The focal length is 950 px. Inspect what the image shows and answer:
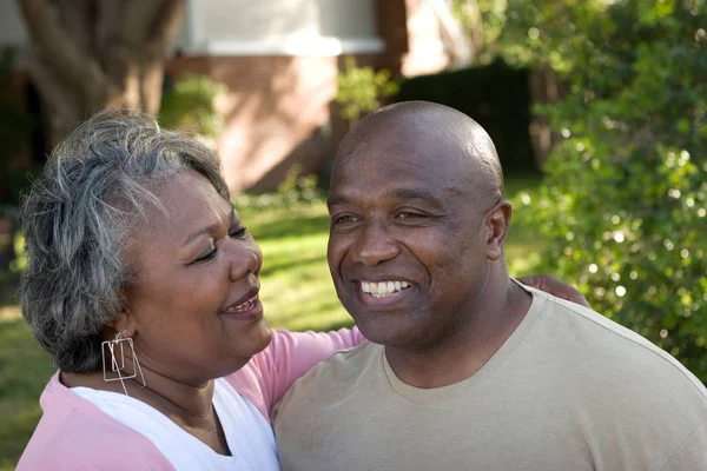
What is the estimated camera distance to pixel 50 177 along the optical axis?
2689mm

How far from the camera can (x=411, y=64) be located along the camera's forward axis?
22.3 meters

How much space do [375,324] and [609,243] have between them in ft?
7.87

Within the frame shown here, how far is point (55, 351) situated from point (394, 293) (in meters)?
1.02

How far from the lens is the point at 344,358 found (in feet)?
9.95

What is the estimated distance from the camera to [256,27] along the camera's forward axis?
19.7 m

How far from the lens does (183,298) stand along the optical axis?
2.62 metres

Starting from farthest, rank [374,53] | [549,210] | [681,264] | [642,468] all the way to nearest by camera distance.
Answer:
[374,53] → [549,210] → [681,264] → [642,468]

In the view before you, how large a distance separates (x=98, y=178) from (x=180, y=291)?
387 millimetres

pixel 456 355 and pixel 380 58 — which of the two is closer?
pixel 456 355

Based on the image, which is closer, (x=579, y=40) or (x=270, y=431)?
(x=270, y=431)

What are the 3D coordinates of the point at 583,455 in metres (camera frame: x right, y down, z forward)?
(0.56, 0.53, 2.30)

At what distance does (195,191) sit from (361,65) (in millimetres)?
19641

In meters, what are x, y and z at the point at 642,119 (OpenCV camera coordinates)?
(1.45, -0.58, 4.74)

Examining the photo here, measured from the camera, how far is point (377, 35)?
22.4 meters

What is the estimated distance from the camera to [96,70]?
965 cm

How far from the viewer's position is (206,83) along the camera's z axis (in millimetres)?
17281

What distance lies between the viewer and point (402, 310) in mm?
2445

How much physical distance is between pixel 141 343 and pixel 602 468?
4.32ft

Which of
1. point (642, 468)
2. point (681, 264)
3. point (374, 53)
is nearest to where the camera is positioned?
point (642, 468)

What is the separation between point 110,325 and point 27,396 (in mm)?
4728

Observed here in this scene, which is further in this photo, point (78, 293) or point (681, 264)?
point (681, 264)

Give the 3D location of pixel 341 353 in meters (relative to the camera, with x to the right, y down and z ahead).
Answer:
(-0.04, 0.39, 3.09)
